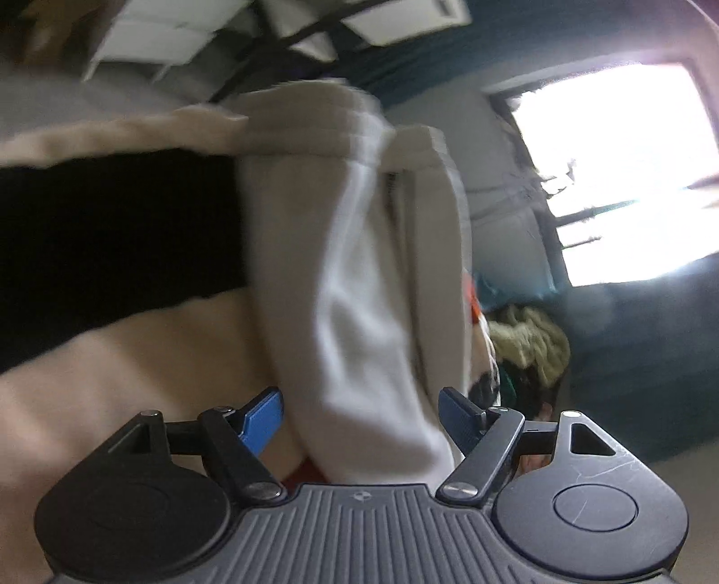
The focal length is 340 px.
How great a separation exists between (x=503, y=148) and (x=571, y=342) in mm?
1050

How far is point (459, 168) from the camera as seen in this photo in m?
1.549

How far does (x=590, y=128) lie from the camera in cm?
130.1

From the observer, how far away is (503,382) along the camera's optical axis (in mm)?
1264

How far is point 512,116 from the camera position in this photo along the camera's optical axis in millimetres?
1408

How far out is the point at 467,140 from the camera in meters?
1.490

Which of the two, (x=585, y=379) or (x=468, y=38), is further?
(x=585, y=379)

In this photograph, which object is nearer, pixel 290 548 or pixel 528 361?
pixel 290 548

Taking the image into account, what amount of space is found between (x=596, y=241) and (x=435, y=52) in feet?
4.290

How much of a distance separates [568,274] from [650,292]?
491mm

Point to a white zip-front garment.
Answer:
[360,270]

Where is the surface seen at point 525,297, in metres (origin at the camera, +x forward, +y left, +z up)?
(1.511, -0.787, 0.061)

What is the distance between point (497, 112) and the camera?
4.603 ft

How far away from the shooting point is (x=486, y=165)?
1496 mm

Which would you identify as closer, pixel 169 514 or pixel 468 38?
pixel 169 514

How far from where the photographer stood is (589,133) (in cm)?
131.5

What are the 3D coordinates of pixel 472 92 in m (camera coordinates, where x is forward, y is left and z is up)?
(1.395, -0.550, 1.120)

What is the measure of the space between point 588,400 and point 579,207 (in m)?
1.091
